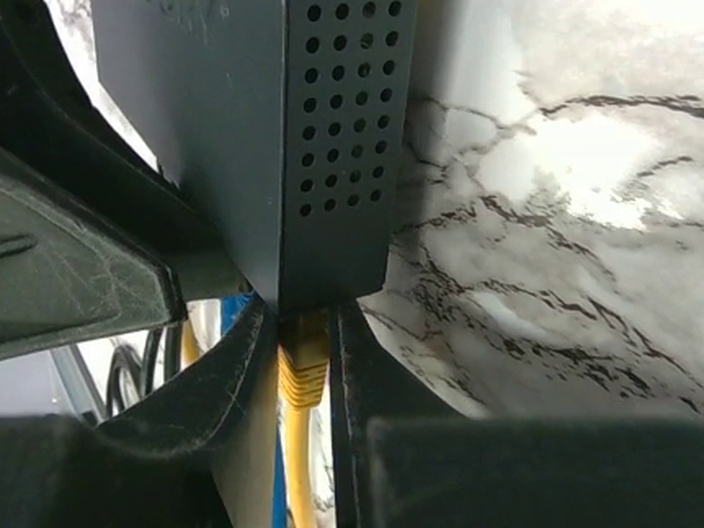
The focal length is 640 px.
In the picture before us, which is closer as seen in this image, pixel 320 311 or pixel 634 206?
pixel 634 206

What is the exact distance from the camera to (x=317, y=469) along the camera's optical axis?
0.208 m

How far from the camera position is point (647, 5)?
8.9 cm

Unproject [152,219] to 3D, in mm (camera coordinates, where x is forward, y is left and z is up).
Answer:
(164, 52, 11)

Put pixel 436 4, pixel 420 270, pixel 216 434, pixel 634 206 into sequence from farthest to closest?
pixel 420 270, pixel 436 4, pixel 634 206, pixel 216 434

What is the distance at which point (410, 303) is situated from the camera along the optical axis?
0.150 metres

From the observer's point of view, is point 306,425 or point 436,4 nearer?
point 436,4

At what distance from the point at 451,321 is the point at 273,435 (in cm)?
4.7

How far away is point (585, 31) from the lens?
98 millimetres

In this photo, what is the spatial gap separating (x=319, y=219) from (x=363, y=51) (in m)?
0.031

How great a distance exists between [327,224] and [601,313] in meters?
0.050

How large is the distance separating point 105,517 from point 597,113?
0.088 meters

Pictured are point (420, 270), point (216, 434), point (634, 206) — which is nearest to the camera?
point (216, 434)

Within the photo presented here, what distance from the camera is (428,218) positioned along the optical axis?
13.8cm

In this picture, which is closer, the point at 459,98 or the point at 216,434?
the point at 216,434

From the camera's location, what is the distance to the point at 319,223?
0.388 feet

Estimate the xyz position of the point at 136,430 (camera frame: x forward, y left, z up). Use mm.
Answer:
(72, 24, -18)

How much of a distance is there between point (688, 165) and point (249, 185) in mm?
75

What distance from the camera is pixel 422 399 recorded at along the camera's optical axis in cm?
8.6

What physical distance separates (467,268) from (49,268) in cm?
8.8

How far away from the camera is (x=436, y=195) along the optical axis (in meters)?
0.134

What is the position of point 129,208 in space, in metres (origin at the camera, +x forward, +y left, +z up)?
(0.167, 0.059, 0.015)

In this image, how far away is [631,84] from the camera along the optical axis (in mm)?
94
